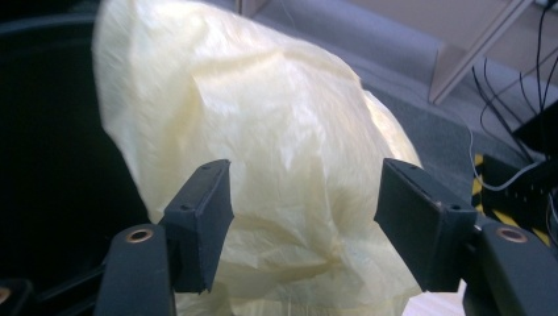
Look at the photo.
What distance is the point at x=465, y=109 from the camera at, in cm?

about 158.6 cm

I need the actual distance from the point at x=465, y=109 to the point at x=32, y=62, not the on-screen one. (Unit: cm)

about 185.8 cm

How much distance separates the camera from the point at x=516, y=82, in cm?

about 177.4 cm

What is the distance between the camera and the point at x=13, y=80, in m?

about 0.181 m

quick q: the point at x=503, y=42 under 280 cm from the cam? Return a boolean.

true

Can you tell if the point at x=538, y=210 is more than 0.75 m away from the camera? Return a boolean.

true

